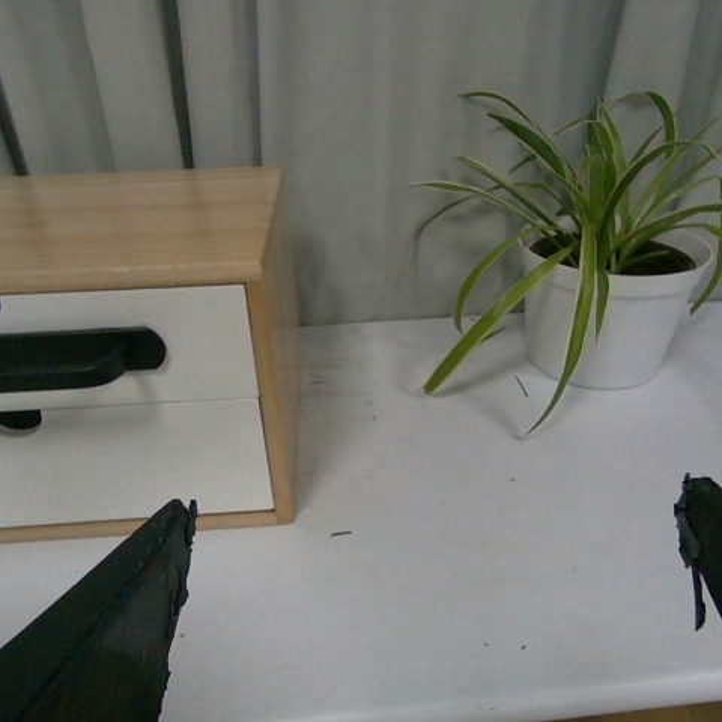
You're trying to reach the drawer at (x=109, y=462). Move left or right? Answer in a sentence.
In this image, the drawer at (x=109, y=462) sits on the gripper's left.
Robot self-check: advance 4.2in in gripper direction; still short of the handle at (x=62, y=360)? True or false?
True.
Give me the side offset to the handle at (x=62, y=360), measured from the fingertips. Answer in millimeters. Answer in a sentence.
Compared with the fingertips, the handle at (x=62, y=360) sits off to the side by 182mm left.
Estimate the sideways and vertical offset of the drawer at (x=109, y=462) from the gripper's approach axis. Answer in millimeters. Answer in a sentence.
Aligning the claw with the drawer at (x=109, y=462) in the gripper's own frame takes 183mm left and 192mm down.
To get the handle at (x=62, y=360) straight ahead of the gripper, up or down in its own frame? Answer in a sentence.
In the gripper's frame, pointing straight at the handle at (x=62, y=360) requires the gripper to move down.
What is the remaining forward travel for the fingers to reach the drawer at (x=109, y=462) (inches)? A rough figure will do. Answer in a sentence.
Along where the gripper points, the separation between its tips and the drawer at (x=109, y=462) is 10in.
